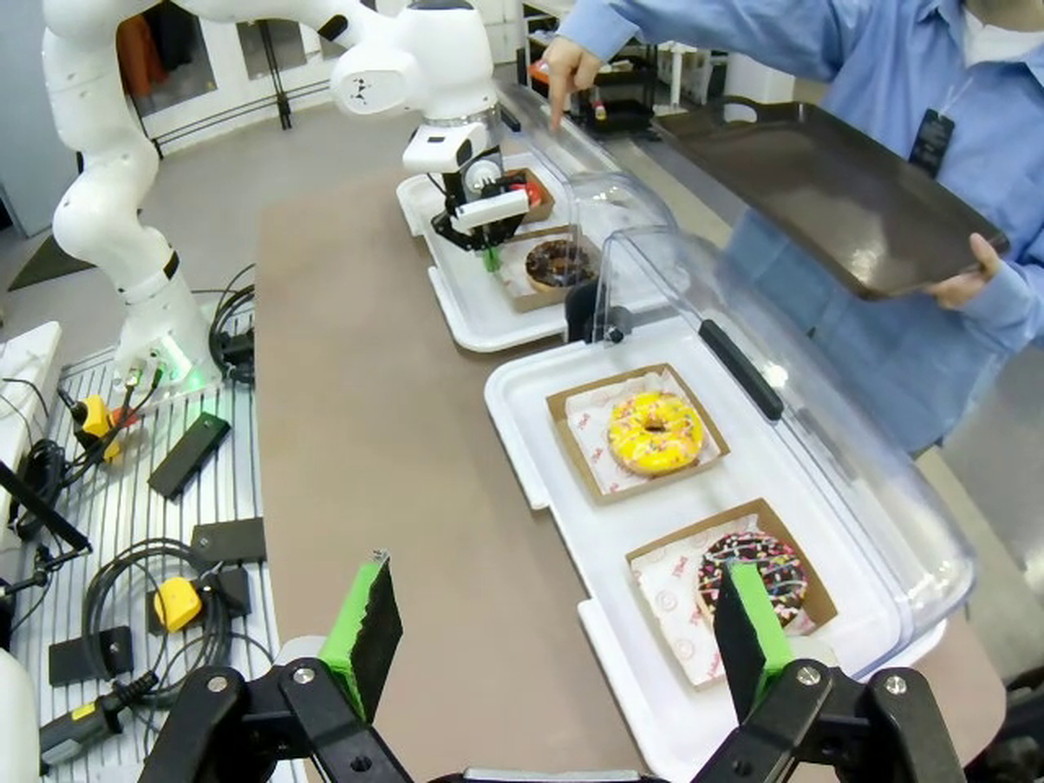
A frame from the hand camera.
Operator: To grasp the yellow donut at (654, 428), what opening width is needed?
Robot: 9.0 cm
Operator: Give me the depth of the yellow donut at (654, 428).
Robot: 56.0 cm
